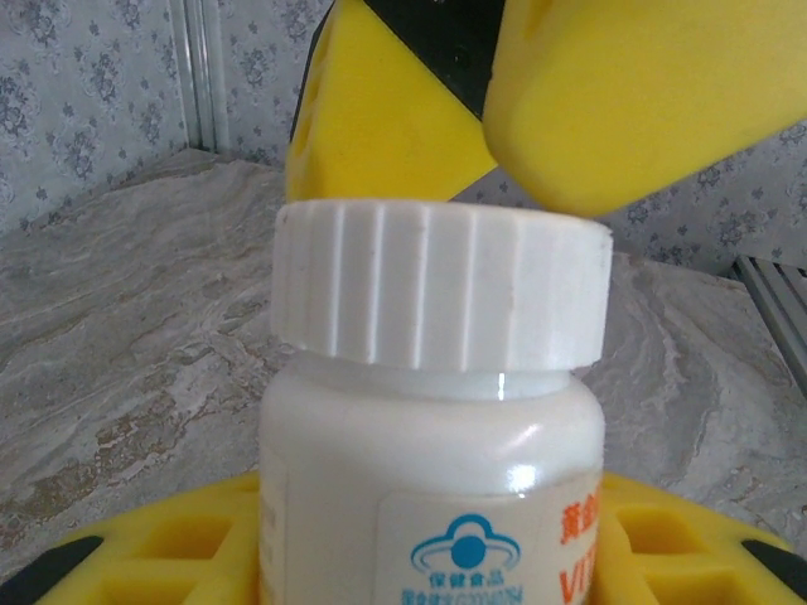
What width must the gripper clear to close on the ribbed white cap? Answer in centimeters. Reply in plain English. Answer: 1.5 centimetres wide.
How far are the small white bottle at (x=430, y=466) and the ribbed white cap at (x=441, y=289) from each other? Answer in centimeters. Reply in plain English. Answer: ~1.6 centimetres
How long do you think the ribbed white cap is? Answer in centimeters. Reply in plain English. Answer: 3.8 centimetres end to end.
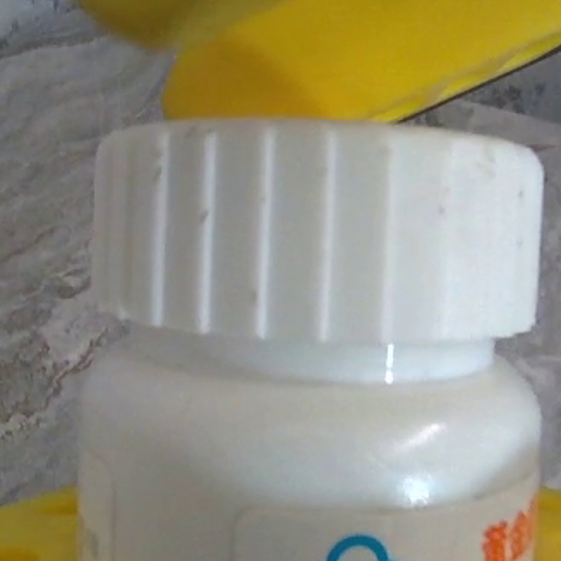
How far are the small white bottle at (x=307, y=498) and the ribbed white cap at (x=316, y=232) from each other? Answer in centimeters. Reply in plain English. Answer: ~1.8 centimetres
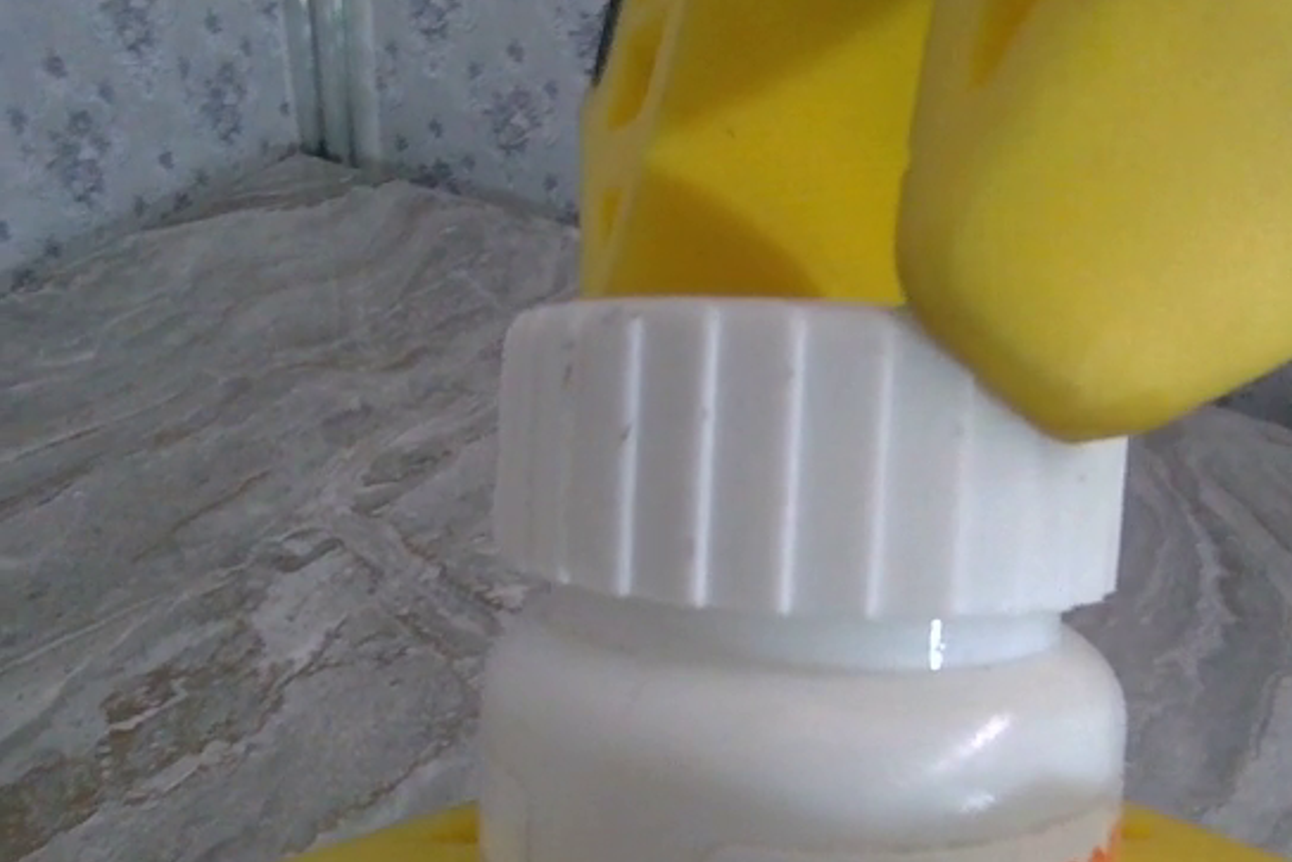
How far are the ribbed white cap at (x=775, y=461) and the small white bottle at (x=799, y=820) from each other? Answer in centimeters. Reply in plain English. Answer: ~1.8 centimetres
